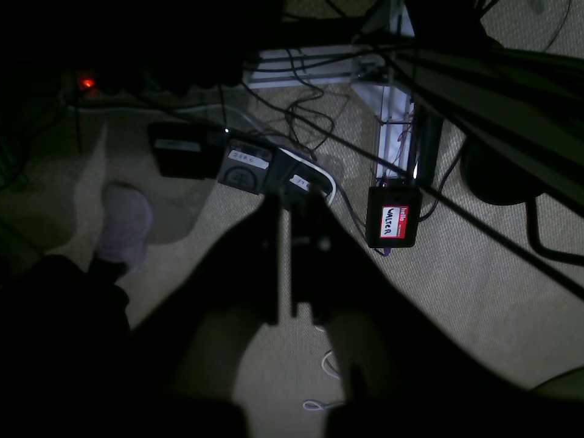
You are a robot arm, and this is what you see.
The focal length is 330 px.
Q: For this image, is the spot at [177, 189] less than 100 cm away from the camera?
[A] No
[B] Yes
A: [B]
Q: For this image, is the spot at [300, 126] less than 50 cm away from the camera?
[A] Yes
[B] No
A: [B]
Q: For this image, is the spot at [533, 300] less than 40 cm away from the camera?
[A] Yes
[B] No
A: [B]
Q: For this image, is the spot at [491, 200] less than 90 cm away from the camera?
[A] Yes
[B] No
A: [A]
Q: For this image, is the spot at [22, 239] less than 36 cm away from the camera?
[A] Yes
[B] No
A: [B]
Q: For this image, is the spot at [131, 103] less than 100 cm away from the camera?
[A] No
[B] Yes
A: [B]
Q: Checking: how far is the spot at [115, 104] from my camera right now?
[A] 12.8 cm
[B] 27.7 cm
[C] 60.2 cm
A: [C]
